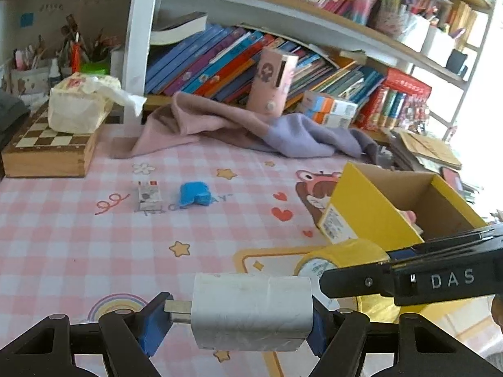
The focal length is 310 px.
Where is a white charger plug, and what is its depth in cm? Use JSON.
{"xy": [252, 311], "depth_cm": 10.7}
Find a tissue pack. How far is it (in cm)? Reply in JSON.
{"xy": [77, 106], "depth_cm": 39.8}
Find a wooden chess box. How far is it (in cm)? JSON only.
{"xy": [48, 151], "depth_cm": 38.6}
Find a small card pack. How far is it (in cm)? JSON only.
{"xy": [150, 195], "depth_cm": 40.8}
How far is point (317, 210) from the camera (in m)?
0.50
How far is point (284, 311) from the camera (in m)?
0.11
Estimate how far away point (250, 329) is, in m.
0.11
